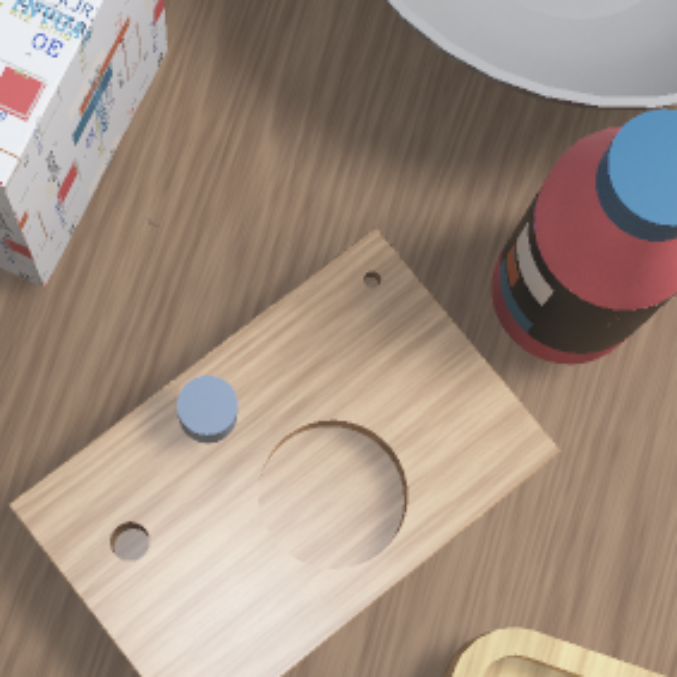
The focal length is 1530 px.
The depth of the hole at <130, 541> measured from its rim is 18 millimetres.
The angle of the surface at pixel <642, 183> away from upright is 90°.
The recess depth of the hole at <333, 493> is 10 millimetres.
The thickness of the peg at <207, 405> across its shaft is 17 millimetres.
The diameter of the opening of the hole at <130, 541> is 11 millimetres.
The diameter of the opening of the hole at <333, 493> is 44 millimetres.
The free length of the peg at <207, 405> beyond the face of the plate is 14 millimetres.
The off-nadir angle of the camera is 15°.
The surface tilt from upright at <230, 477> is 90°.
